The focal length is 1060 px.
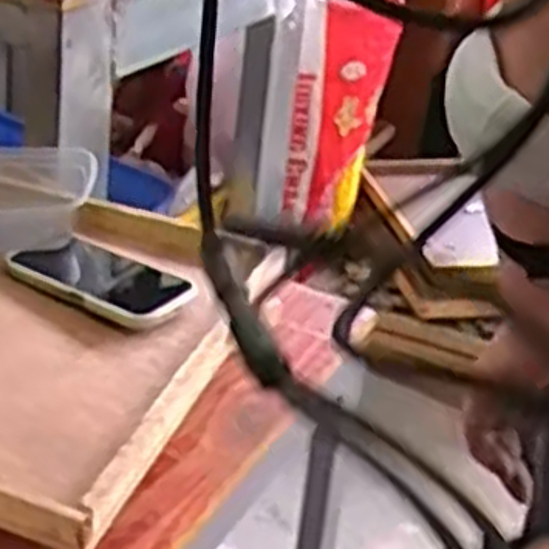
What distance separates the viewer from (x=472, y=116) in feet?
1.39

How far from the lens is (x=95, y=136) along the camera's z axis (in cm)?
117.0

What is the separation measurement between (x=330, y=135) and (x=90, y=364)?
2.979 feet

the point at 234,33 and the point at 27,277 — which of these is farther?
the point at 234,33

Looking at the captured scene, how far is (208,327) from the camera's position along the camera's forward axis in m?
0.86

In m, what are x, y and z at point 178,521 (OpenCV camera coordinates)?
(-0.066, 0.166, 0.746)

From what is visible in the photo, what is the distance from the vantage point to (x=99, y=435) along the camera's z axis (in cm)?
75.7

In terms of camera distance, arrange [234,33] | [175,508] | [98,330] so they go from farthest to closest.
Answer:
[234,33]
[98,330]
[175,508]

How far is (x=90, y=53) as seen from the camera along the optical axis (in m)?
1.08

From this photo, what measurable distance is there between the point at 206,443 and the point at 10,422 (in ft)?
0.51

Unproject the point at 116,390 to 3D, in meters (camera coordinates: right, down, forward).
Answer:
(-0.119, 0.087, 0.806)

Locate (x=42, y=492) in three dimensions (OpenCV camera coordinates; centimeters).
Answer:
(-14.7, 13.7, 68.2)

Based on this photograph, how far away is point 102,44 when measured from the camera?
1096 millimetres

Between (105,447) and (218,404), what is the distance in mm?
150

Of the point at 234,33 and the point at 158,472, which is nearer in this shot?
the point at 158,472

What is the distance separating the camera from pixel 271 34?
1.46 meters

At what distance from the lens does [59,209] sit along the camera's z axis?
0.94 m

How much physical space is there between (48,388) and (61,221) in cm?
20.5

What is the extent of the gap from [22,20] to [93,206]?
0.739 feet

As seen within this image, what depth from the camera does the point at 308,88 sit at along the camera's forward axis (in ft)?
5.23

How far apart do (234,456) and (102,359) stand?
12.6 centimetres

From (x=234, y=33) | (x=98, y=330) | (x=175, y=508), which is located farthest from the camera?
(x=234, y=33)
